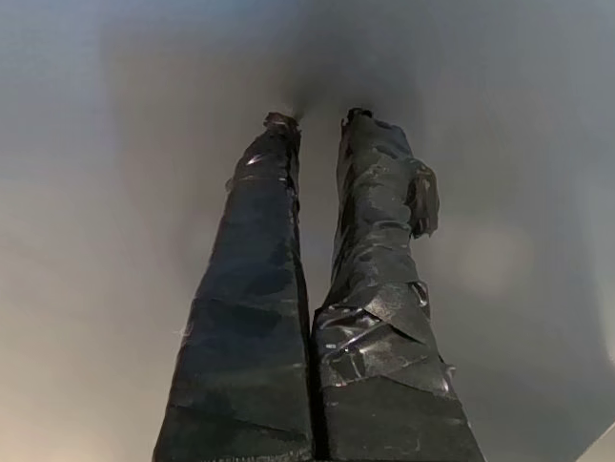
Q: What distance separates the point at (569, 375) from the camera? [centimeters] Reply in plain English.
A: Relative to the camera, the point at (569, 375) sits at a depth of 20.6 cm.
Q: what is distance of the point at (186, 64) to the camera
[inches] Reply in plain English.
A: The depth of the point at (186, 64) is 4.7 in.
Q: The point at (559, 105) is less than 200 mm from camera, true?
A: Yes
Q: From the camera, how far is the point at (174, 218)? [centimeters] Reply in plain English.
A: The range from the camera to the point at (174, 218) is 15.4 cm.
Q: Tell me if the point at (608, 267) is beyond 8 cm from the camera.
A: Yes
